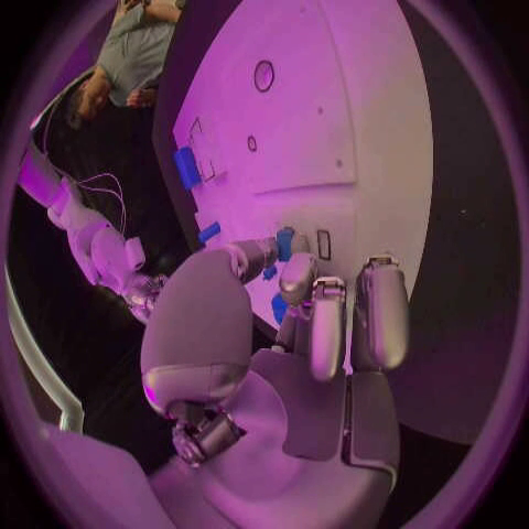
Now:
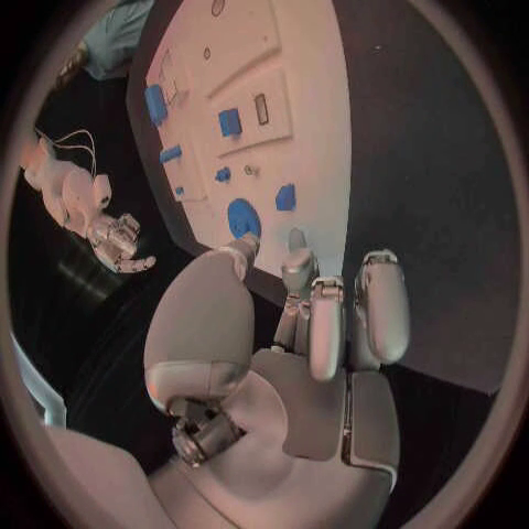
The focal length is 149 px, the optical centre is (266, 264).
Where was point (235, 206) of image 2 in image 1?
[282, 306]
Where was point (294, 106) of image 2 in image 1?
[361, 251]
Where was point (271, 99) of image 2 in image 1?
[337, 238]
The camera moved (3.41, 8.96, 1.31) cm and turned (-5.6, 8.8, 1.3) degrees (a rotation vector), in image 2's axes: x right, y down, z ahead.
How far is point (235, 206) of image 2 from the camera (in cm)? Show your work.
Same point in image 1: (282, 306)
Lens distortion: too large to triangulate
Depth ≈ 19.5 cm
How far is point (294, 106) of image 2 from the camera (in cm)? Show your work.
Same point in image 1: (361, 251)
Lens distortion: too large to triangulate
Depth ≈ 10.1 cm
